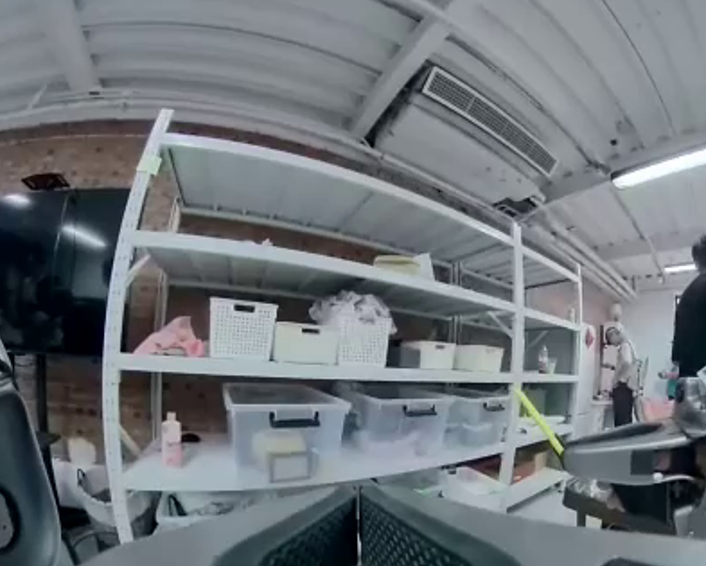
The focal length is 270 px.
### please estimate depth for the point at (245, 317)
96.0 cm

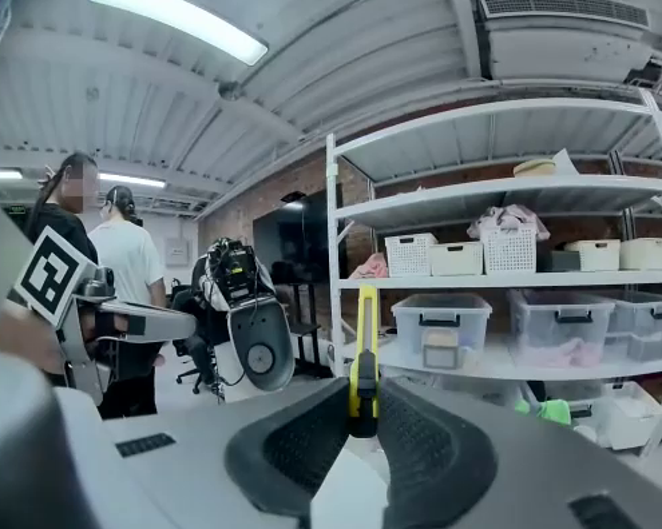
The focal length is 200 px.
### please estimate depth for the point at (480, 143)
98.9 cm

